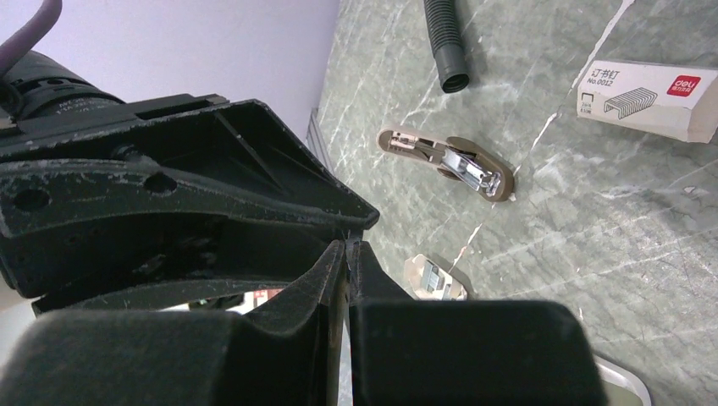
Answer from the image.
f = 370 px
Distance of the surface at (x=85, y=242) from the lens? About 13.7 cm.
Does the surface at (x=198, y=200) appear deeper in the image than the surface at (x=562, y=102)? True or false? False.
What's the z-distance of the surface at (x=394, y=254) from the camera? It's 42.9 cm away.
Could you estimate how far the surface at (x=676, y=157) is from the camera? About 16.4 cm from the camera.
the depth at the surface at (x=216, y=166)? It's 14.9 cm away.
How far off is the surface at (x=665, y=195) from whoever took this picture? 16.9 cm or so.
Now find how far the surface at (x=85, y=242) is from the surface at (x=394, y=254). approx 32.6 cm
